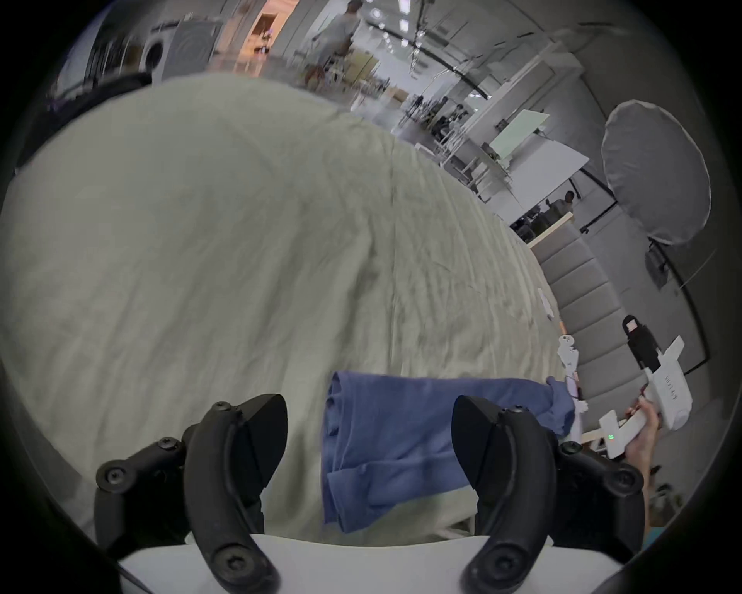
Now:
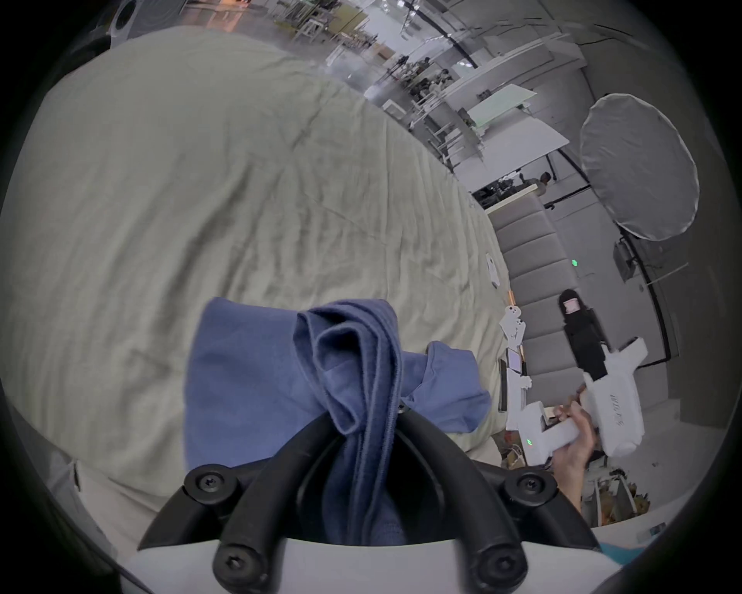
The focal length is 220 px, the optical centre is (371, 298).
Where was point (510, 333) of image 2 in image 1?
[567, 362]
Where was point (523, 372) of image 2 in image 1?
[579, 397]
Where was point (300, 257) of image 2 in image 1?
[432, 309]
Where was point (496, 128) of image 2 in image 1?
[519, 157]
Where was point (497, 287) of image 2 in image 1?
[551, 319]
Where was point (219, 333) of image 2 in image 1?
[396, 382]
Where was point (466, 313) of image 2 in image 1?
[536, 346]
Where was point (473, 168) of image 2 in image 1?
[505, 202]
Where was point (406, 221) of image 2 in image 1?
[484, 268]
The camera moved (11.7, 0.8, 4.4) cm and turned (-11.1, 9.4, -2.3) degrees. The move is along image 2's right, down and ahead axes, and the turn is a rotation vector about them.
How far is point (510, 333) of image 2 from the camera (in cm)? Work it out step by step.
Match in image 1: (567, 362)
Lens distortion: too large to triangulate
Depth ~ 73.0 cm
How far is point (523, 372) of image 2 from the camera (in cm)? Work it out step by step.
Match in image 1: (579, 397)
Lens distortion: too large to triangulate
Depth ~ 75.7 cm
